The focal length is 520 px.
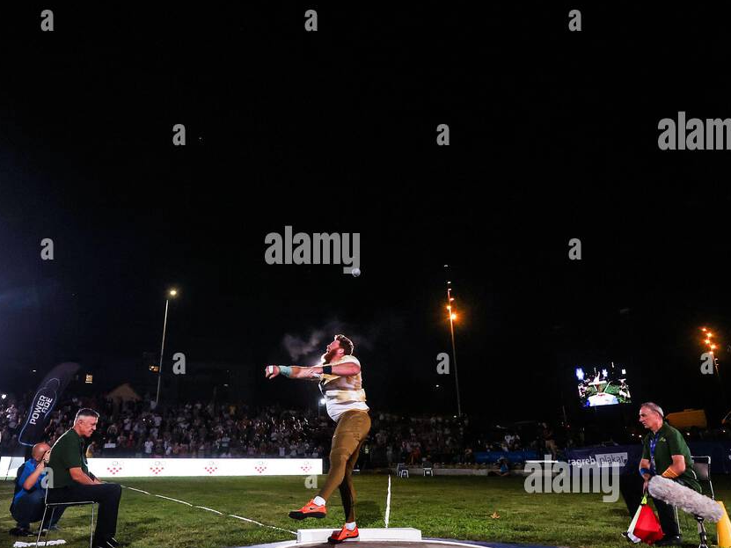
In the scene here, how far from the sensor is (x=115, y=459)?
21219mm

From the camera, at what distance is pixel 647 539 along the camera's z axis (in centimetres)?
732

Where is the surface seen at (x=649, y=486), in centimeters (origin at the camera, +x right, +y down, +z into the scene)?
(358, 275, 698)

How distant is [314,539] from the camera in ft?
23.1

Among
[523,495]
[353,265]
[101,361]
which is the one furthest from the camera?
[101,361]

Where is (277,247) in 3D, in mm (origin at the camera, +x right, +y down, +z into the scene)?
(-3093, -858, 17513)

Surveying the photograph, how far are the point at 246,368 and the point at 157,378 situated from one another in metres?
7.54

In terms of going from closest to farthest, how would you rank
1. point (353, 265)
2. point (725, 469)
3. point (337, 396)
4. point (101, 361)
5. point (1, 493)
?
point (337, 396) → point (1, 493) → point (725, 469) → point (353, 265) → point (101, 361)

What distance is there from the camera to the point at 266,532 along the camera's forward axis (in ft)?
25.9

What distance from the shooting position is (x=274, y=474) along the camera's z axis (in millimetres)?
26063

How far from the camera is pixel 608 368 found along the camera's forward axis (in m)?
35.0

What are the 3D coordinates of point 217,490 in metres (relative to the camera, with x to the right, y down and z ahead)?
(-4.93, 7.15, 16.40)

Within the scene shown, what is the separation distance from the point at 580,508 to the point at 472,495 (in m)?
4.22

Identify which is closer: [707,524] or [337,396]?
[337,396]

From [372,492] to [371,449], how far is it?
1297 cm

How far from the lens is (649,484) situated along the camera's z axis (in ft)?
23.0

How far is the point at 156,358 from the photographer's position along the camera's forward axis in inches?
1624

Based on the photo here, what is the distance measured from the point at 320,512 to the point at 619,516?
7166mm

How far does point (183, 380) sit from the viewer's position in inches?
1659

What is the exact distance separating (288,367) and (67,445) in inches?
135

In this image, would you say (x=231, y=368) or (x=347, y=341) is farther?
(x=231, y=368)

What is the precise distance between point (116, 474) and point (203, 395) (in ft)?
69.8

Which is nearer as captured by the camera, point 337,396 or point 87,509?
point 337,396
